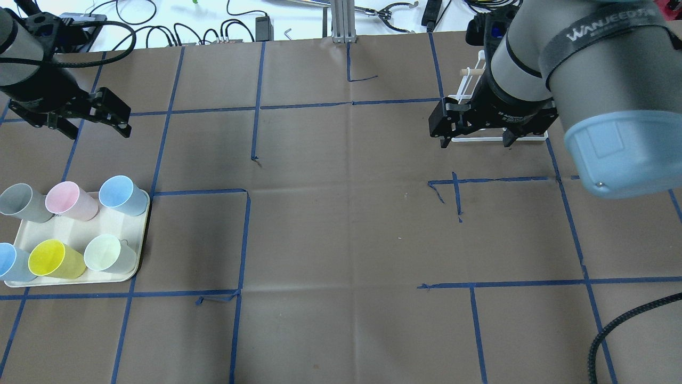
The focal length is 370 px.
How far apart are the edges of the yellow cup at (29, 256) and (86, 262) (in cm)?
10.5
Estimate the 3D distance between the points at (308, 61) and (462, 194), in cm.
56.2
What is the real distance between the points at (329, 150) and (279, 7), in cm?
64.3
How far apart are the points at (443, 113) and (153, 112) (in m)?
0.845
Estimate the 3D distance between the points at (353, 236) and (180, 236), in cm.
39.9
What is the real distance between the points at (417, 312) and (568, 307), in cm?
30.2
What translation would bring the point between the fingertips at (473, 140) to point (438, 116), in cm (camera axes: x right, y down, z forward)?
-7.2, -2.0, -7.5
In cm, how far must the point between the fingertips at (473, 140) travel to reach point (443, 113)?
11.7
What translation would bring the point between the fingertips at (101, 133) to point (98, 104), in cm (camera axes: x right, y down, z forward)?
6.0, -2.5, -9.9
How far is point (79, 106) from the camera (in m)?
0.536
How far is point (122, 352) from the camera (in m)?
0.760
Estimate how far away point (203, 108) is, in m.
1.002
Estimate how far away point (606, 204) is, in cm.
83.1
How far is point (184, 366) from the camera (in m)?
0.742
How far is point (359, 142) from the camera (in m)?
0.937
